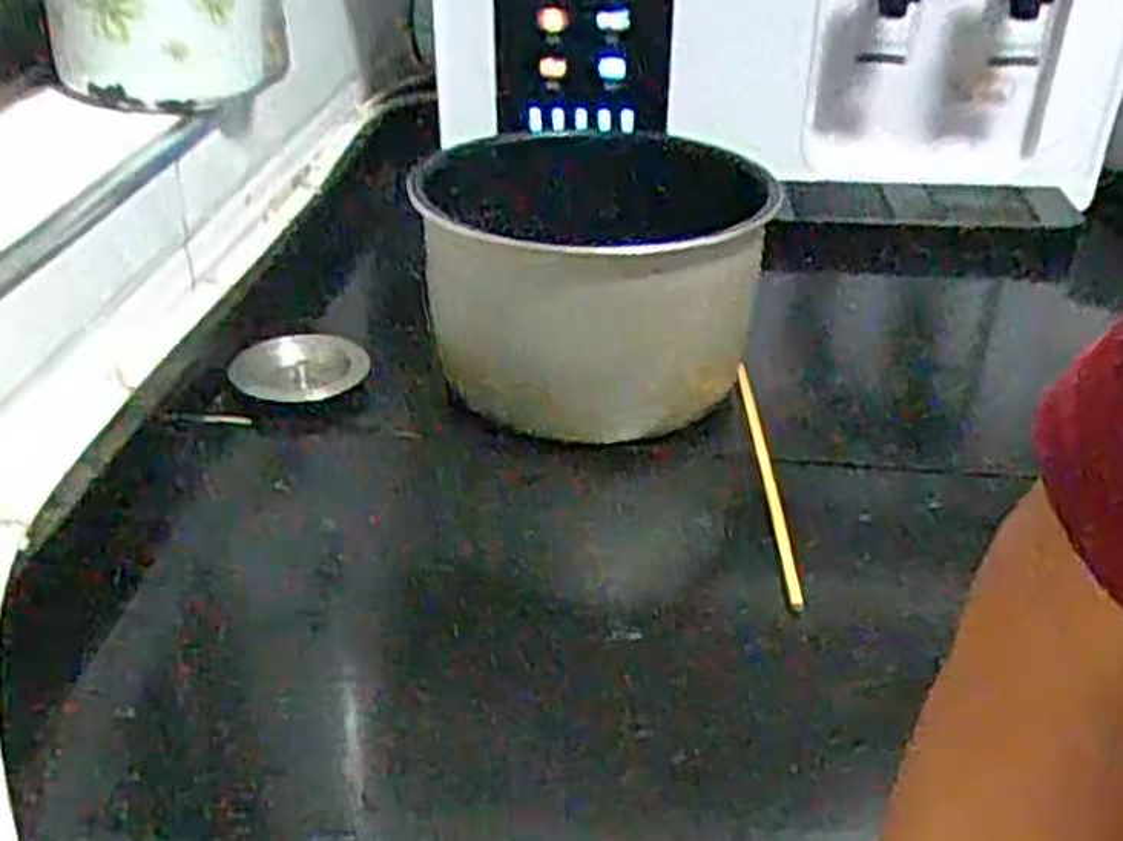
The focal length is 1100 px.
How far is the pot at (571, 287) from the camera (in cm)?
68.9
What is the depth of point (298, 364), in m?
0.694
